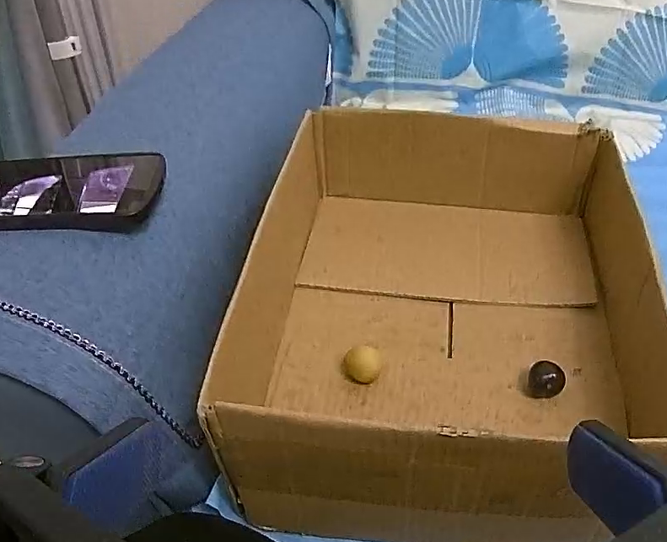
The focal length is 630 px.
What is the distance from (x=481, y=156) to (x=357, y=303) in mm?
185

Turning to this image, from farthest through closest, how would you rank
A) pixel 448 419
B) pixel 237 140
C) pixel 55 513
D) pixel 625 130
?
pixel 625 130 > pixel 237 140 > pixel 448 419 > pixel 55 513

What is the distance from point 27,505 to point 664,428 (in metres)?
0.360

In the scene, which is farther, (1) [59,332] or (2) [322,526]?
(2) [322,526]

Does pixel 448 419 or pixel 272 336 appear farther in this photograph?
pixel 272 336

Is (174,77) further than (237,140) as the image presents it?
Yes

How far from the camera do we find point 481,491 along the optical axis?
0.338 meters

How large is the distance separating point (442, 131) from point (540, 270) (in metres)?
0.156

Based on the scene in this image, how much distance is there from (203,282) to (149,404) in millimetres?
105

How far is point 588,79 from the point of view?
0.770 metres

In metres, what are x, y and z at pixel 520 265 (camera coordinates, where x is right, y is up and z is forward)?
(0.168, 0.005, 0.547)

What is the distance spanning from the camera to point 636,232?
0.439m

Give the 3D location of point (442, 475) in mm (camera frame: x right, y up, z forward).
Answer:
(60, -114, 334)

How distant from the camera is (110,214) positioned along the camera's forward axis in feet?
1.300

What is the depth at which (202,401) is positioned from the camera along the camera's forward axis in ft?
1.093

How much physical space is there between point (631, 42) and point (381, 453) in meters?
0.677

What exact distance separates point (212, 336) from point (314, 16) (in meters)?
0.502

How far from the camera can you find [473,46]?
78.5 centimetres

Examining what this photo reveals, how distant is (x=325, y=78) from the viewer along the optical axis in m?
0.759

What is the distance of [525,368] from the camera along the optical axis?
0.461 metres

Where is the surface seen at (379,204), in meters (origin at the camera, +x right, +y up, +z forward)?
(0.045, 0.066, 0.618)

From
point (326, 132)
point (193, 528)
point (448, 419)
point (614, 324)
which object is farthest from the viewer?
point (326, 132)

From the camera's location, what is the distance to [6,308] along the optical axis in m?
0.345
